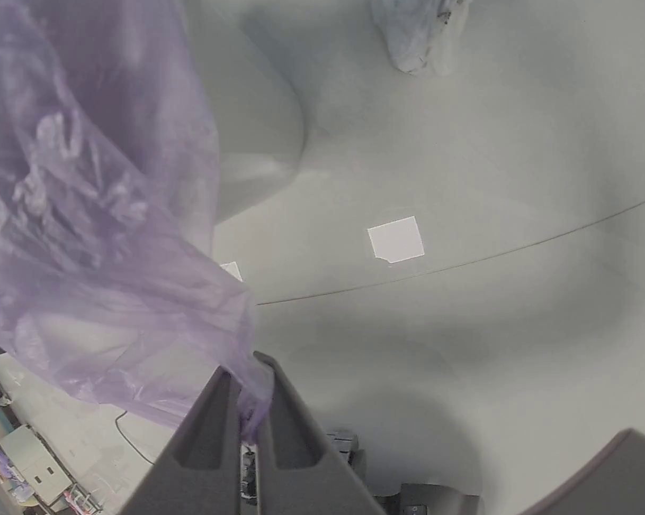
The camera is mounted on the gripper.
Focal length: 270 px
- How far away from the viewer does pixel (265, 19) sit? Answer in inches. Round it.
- 10 in
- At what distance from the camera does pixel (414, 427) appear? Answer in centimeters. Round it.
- 37 cm
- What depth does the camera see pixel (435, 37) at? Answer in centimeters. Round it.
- 19 cm
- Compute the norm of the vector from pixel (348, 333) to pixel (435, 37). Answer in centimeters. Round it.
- 32 cm
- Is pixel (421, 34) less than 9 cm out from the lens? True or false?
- false
